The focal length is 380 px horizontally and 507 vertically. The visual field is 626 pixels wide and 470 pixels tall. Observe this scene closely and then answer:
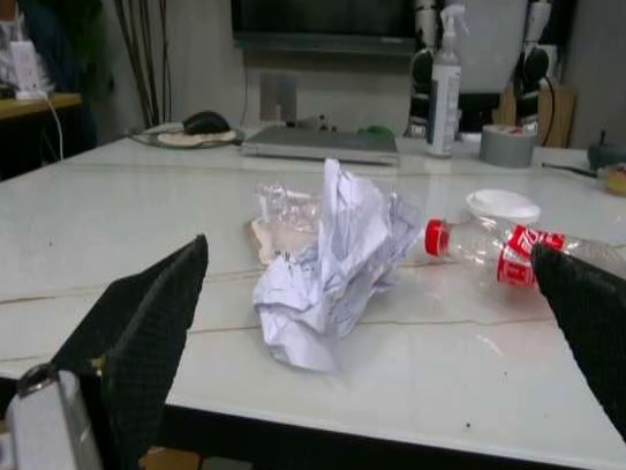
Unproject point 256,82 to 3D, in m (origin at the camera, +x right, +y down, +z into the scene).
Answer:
(-0.386, -0.788, 2.621)

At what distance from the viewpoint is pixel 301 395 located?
26.6 cm

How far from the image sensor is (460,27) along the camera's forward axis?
2.352 feet

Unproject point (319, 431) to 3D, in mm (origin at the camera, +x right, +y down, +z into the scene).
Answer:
(5, 98, 248)

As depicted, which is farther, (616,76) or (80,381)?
(616,76)

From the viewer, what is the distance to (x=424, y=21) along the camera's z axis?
39.18 inches

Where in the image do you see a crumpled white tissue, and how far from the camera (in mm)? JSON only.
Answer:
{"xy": [332, 259], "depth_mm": 345}

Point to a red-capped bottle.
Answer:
(504, 243)

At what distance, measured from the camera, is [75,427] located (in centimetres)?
6.8

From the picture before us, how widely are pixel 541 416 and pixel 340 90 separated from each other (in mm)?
2465

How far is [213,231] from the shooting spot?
467mm

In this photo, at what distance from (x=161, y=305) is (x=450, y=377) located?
0.781 feet

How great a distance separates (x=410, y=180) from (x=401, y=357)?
1.290 feet

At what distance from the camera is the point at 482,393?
0.262 meters

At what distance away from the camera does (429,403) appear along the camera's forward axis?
25.6 cm

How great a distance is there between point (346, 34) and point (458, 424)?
2.340m

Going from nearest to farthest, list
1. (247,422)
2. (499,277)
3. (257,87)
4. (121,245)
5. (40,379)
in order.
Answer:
(40,379) < (247,422) < (499,277) < (121,245) < (257,87)

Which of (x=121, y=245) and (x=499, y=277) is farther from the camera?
(x=121, y=245)

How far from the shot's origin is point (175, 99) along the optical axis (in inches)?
108.07
